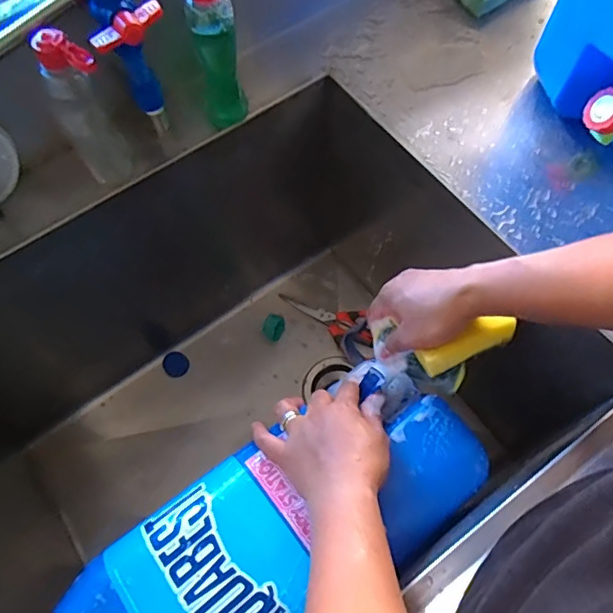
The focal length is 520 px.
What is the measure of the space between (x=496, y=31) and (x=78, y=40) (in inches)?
19.00

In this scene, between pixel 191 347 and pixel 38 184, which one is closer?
pixel 38 184

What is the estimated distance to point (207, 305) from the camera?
920 millimetres

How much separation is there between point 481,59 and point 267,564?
0.577 m

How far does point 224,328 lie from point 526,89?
22.35 inches

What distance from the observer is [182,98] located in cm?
57.8

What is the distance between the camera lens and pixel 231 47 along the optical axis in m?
0.505

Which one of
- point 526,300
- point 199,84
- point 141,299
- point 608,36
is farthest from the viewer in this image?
point 141,299

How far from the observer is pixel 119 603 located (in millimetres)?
414

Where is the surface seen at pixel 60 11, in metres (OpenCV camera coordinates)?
(-0.212, -0.255, 0.450)

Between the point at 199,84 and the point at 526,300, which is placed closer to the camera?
the point at 526,300

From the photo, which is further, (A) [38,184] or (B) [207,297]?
(B) [207,297]

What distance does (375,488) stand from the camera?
39.7 centimetres

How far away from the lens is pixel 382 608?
30.5 centimetres

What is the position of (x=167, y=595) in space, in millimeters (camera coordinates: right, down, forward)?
(-111, 230, 415)

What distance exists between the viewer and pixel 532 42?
2.050 feet

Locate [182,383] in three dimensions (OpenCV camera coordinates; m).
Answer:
(-0.202, 0.126, 0.850)

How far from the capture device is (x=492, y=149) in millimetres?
553

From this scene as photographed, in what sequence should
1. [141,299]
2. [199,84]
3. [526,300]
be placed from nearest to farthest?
1. [526,300]
2. [199,84]
3. [141,299]

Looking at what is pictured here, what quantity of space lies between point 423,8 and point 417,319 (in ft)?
1.434

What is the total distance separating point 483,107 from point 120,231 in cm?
57.1

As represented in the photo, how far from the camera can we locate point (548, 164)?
0.551 m

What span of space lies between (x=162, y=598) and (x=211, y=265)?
58.5 centimetres
